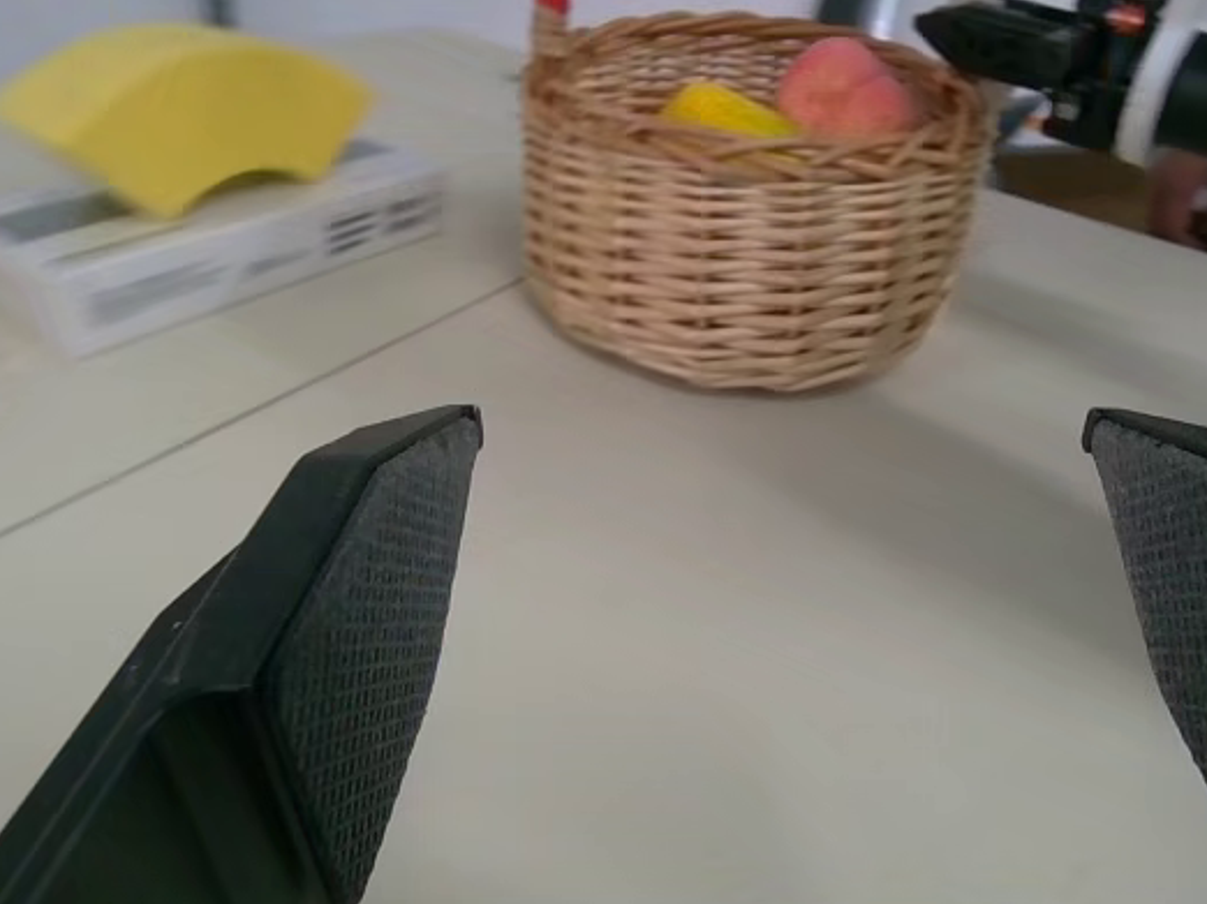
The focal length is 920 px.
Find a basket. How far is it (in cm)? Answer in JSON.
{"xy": [717, 260], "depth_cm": 32.3}
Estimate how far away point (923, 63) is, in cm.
38.0
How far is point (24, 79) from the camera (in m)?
0.340
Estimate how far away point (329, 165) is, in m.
0.403
